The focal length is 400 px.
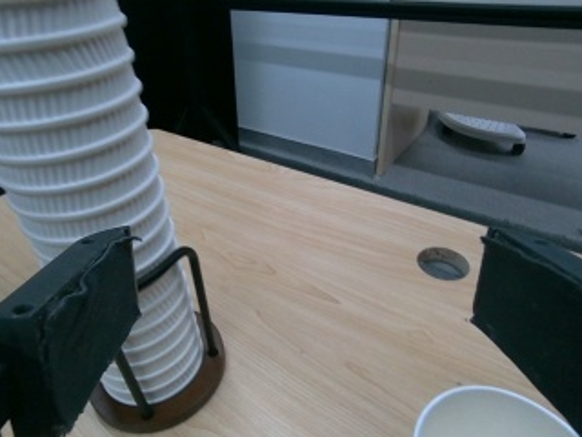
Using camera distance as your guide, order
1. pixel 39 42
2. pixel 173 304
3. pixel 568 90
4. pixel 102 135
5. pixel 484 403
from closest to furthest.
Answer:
pixel 39 42 < pixel 102 135 < pixel 484 403 < pixel 173 304 < pixel 568 90

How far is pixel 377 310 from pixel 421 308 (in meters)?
0.04

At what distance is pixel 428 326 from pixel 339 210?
7.32 inches

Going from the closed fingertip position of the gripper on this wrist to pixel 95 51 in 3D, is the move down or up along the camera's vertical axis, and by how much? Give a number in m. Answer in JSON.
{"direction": "up", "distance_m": 0.076}

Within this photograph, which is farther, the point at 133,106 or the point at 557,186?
the point at 557,186

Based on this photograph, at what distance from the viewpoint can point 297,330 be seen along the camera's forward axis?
0.34 meters

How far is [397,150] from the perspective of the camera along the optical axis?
5.972 ft

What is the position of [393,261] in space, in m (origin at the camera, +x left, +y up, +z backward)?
(-0.104, -0.043, -0.408)

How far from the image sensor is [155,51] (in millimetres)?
1356

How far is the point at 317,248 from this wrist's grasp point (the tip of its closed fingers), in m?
0.32

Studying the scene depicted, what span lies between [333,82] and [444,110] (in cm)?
43.5

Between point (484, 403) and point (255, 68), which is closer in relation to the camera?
point (484, 403)

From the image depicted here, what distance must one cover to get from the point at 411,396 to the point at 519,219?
4.535 feet

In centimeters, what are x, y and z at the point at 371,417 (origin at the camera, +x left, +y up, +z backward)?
(-5.6, -13.9, -27.7)

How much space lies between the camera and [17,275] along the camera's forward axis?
0.40 metres

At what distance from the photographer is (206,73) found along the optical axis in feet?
5.03

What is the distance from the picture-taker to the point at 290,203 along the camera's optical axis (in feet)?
1.64

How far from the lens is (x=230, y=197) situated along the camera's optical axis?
515 millimetres

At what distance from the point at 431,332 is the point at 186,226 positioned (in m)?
0.29

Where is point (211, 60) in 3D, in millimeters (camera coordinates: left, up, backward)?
(310, 615, -1526)

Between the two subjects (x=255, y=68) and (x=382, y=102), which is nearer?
(x=382, y=102)

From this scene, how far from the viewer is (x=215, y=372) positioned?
29.7 centimetres

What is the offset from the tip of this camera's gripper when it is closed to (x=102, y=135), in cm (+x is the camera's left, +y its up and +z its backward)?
(8.7, 4.3, -5.9)

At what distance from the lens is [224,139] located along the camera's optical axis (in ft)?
5.58

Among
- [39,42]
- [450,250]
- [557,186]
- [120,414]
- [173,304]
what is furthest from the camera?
[557,186]

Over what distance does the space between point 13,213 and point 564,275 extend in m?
0.59

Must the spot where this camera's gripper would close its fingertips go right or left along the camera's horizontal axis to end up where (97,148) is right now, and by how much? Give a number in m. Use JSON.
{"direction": "left", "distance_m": 0.089}
